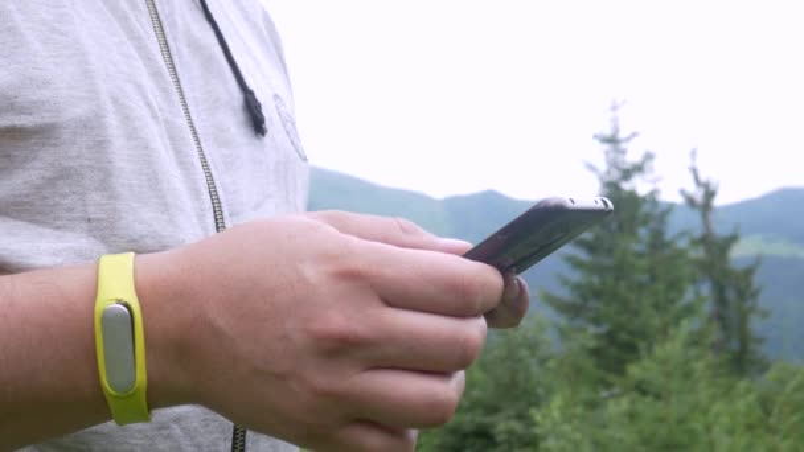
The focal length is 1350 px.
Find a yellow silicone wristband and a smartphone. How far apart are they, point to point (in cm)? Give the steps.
Yellow silicone wristband: pixel (127, 298), depth ≈ 49.5 cm
Smartphone: pixel (540, 231), depth ≈ 52.3 cm
Gap across the image ≈ 15.6 cm
Depth gap = 52.3 - 49.5 = 2.8 cm
Straight-line distance = √(gap across the image² + depth gap²) = √(15.6² + 2.8²) = 15.8 cm
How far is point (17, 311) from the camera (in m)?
0.502
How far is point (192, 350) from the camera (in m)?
0.493
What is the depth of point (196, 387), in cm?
49.7
